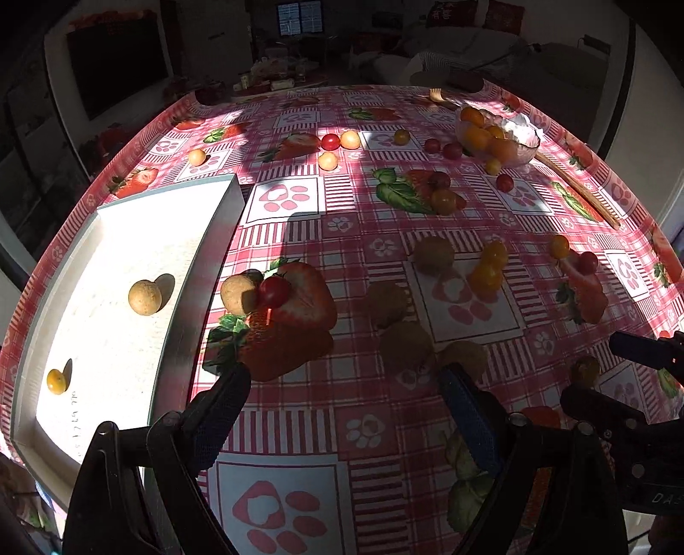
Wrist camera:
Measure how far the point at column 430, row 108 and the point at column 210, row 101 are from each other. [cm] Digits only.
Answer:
363.3
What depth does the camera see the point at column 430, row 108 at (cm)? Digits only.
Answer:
40.2
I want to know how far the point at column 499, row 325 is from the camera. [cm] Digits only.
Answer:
14.8
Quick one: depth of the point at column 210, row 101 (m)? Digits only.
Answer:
2.513
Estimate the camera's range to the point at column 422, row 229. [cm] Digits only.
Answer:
19.7
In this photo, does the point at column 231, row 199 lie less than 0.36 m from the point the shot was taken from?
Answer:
Yes.
